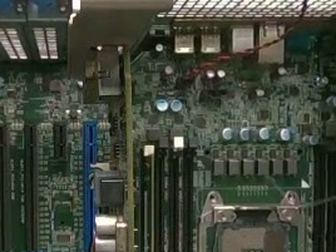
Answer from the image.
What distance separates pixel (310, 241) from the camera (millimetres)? Around 371 millimetres.
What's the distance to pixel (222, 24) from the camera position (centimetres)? Roughly 33.5 centimetres.
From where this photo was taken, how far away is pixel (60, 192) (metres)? It's 0.336 metres away.
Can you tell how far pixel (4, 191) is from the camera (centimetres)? About 32.6 centimetres.
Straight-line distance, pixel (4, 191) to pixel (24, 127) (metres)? About 0.047 metres apart.
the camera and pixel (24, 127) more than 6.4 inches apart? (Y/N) Y
